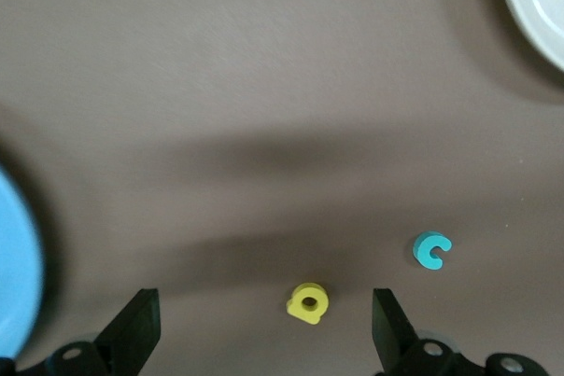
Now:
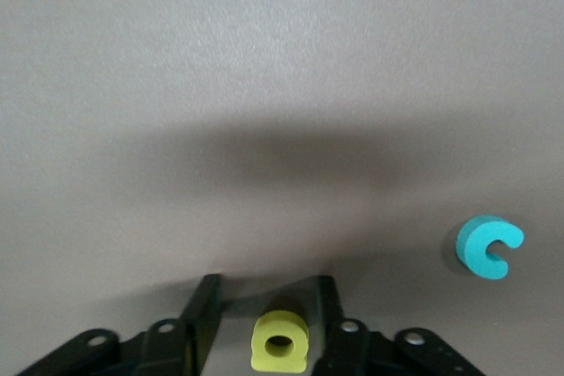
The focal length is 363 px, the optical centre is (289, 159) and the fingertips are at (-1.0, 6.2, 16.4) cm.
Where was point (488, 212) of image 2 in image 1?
[433, 229]
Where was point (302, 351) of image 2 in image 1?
[321, 311]
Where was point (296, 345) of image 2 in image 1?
[316, 307]
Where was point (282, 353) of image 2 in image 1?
[310, 309]
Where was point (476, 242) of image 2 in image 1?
[425, 247]
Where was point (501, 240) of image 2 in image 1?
[439, 246]
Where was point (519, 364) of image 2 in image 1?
[446, 322]
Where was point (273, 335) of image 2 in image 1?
[307, 296]
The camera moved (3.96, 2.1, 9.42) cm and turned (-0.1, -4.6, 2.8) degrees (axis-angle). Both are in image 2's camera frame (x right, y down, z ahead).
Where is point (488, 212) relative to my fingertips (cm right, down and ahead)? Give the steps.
In image 1: (433, 229)
Lens distortion: small
With the camera's turn undone = (433, 229) rotated by (0.1, 4.6, -2.8) degrees = (471, 223)
Parallax in x = 471 − 488 = -17 px
Pixels from centre = 471 − 289 = 182 px
Depth = (focal length × move right − pixels from centre × move ahead) / parallax = (363 × 3.96 − 182 × 9.42) / (-17) = (1437.48 − 1714.44) / (-17) = -276.96 / (-17) = 16.3 cm
Right of the camera = (x − centre x) × depth / focal length = (488 − 289) × 16.3 / 363 = 8.9 cm
Down from the camera = (y − centre y) × depth / focal length = (212 − 159) × 16.3 / 363 = 2.4 cm
From the fingertips = (right, down, depth) − fingertips = (8.9, 2.4, 16.3) − (-1.0, 6.2, 16.4) = (9.9, -3.8, -0.1) cm
Would closing now pinch that exact spot? no
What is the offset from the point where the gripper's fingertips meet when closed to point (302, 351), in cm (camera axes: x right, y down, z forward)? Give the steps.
In image 1: (321, 311)
Lens distortion: small
With the camera's turn undone = (321, 311) rotated by (0.1, 4.6, -2.8) degrees = (358, 309)
Parallax in x = 358 − 302 = 56 px
Pixels from centre = 358 − 289 = 69 px
Depth = (focal length × move right − pixels from centre × move ahead) / parallax = (363 × 3.96 − 69 × 9.42) / 56 = (1437.48 − 649.98) / 56 = 787.5 / 56 = 14.1 cm
Right of the camera = (x − centre x) × depth / focal length = (302 − 289) × 14.1 / 363 = 0.5 cm
Down from the camera = (y − centre y) × depth / focal length = (351 − 159) × 14.1 / 363 = 7.5 cm
From the fingertips = (right, down, depth) − fingertips = (0.5, 7.5, 14.1) − (-1.0, 6.2, 16.4) = (1.5, 1.3, -2.3) cm
Would closing now pinch that exact spot? maybe
